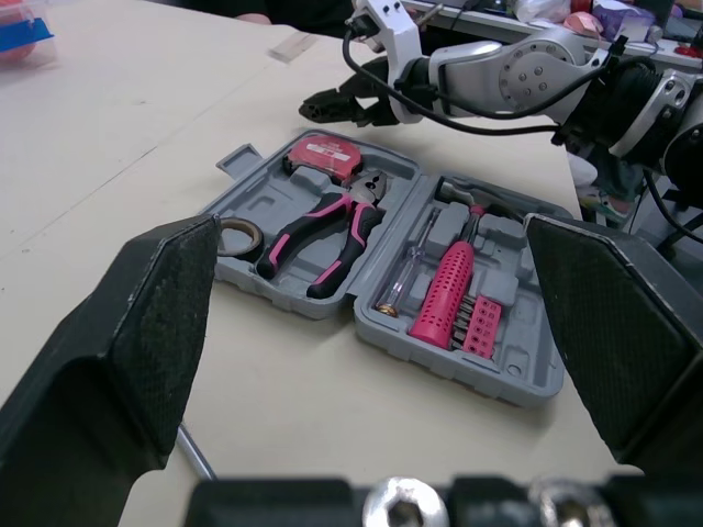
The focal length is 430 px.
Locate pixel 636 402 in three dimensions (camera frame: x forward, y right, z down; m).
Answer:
(0.064, 0.043, 0.021)

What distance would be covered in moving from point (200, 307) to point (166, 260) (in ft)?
0.064

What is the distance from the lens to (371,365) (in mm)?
253

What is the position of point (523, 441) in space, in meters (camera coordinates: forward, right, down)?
(0.219, 0.089, 0.093)

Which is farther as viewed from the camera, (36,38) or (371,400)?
(36,38)

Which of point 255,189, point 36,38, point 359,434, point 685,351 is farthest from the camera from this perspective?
point 36,38

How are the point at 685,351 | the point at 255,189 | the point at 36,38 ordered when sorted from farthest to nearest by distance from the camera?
the point at 36,38
the point at 255,189
the point at 685,351

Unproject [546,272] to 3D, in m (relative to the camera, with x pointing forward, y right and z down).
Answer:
(0.090, 0.041, 0.002)

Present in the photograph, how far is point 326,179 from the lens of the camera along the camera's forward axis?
1.139ft

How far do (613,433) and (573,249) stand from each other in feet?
0.106

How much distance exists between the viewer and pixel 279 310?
0.922 feet

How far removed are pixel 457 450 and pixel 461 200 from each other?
0.207 meters

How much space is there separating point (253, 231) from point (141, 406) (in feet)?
0.792

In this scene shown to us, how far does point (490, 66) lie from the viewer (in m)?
0.327

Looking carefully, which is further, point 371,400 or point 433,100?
point 433,100

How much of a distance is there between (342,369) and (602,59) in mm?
280

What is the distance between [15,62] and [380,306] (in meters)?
0.573

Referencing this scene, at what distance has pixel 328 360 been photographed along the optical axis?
252 millimetres

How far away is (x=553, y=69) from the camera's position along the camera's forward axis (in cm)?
30.3

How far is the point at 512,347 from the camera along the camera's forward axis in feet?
0.853

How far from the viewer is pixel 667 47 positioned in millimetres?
1054

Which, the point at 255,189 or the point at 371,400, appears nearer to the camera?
the point at 371,400

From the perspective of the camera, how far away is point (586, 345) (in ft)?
0.245
